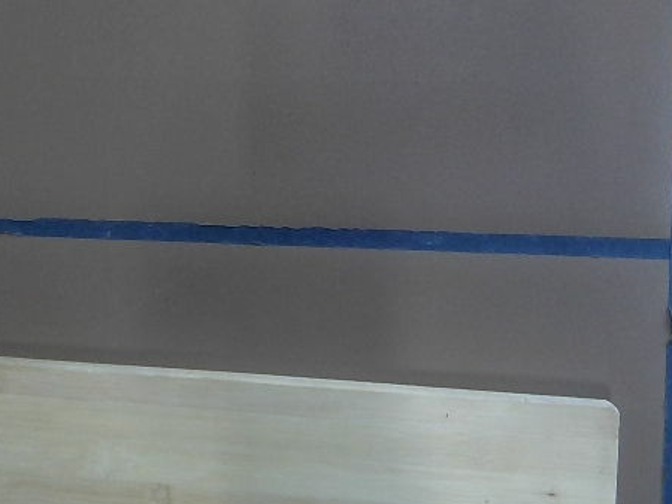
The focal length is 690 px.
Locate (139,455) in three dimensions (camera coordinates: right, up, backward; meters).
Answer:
(-0.097, -0.101, -0.353)

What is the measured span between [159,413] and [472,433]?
155 millimetres

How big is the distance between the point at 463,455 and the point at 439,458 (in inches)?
0.46

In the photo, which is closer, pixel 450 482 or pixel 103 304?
pixel 450 482

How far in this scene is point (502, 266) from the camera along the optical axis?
344 mm

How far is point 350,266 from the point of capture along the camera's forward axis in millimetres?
354

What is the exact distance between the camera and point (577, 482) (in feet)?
1.075

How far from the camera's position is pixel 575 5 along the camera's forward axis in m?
0.338

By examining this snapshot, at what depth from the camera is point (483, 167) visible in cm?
34.5

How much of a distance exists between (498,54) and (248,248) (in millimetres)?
162

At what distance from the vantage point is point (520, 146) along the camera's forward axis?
342 mm

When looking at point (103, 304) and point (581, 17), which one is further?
point (103, 304)

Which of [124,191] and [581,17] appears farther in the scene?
[124,191]

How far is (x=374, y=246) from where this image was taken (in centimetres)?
35.2

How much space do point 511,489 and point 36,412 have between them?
0.238m

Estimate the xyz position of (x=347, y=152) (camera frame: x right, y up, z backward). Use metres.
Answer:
(0.006, 0.051, -0.354)

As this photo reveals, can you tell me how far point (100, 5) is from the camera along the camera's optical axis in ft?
1.208

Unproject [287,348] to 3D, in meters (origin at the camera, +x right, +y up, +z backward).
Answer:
(-0.025, -0.049, -0.358)

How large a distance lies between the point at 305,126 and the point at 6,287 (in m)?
0.180

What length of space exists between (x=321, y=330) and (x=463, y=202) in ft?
0.320

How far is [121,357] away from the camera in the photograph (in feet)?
1.210
